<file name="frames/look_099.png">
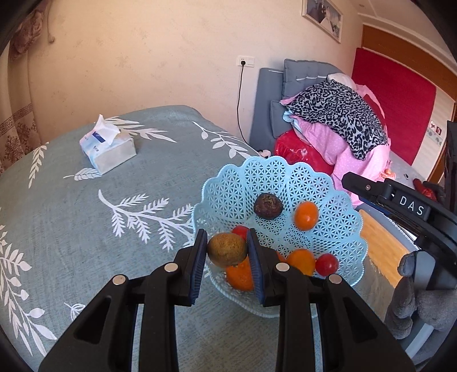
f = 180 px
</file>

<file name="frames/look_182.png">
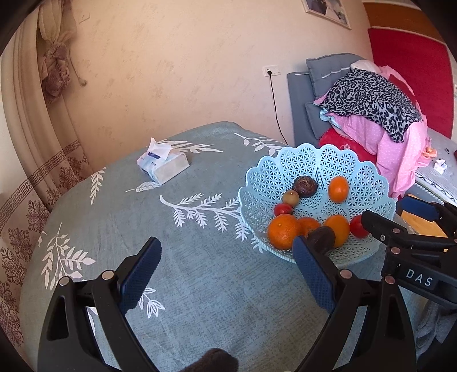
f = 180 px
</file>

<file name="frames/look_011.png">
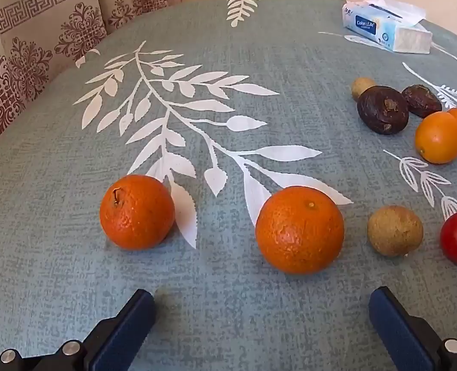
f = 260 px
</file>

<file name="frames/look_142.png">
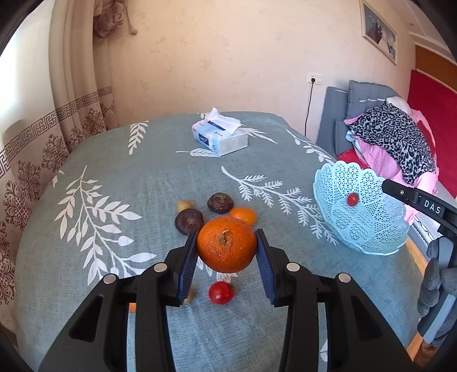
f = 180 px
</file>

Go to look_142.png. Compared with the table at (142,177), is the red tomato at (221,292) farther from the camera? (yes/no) No.
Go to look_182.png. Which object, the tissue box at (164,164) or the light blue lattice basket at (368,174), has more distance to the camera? The tissue box.
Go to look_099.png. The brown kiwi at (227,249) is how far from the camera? 10.8 centimetres.
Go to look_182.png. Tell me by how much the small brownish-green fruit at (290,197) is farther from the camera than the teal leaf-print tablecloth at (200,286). 5.3 centimetres.
